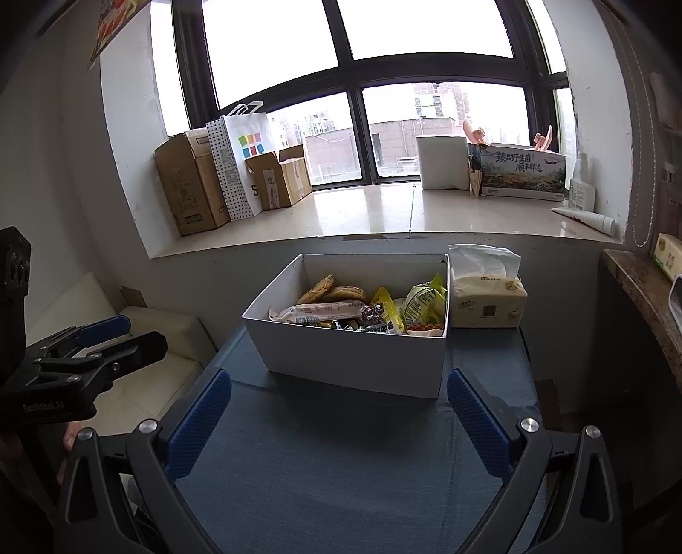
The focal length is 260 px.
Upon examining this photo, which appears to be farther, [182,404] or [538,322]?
[538,322]

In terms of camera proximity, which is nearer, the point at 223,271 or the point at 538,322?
the point at 538,322

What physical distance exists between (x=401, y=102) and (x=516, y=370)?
96.6 centimetres

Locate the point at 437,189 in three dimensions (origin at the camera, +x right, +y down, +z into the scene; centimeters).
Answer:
(32.8, -34.5, 76.0)

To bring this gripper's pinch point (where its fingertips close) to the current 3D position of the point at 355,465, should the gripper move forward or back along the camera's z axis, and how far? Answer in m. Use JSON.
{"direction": "forward", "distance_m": 0.145}

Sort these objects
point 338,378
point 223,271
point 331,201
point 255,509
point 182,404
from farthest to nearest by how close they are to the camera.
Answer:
point 331,201 > point 223,271 > point 338,378 > point 255,509 > point 182,404

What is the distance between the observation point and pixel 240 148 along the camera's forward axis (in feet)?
2.588

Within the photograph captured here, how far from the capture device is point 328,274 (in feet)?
1.727

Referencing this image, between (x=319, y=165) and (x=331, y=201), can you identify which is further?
(x=319, y=165)

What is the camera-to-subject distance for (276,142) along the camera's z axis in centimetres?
100.2

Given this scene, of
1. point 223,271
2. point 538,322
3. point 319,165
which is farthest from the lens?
point 319,165

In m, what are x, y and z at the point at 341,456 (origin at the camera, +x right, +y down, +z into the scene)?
(0.007, 0.204, 0.289)

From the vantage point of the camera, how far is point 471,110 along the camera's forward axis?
0.711m

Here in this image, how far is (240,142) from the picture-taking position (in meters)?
0.790

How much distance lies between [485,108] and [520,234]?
26.54 inches

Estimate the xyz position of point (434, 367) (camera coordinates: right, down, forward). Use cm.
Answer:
(11.8, 8.7, 29.3)

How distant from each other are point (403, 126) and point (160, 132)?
3.262 feet

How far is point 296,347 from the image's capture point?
14.33 inches

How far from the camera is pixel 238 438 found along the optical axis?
32.8cm

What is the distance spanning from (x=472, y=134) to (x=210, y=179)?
3.076ft

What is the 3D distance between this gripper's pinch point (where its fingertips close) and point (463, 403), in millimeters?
63

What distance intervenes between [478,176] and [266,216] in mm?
678

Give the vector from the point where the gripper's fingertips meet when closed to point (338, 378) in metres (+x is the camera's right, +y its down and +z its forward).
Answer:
(0.002, 0.085, 0.244)

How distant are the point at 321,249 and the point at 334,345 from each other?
11.91 inches

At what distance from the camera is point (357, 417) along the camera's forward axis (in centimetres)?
33.4

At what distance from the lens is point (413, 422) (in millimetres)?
308

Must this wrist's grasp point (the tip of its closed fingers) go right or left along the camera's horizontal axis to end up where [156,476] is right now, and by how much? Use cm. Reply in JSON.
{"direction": "left", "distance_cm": 4.8}
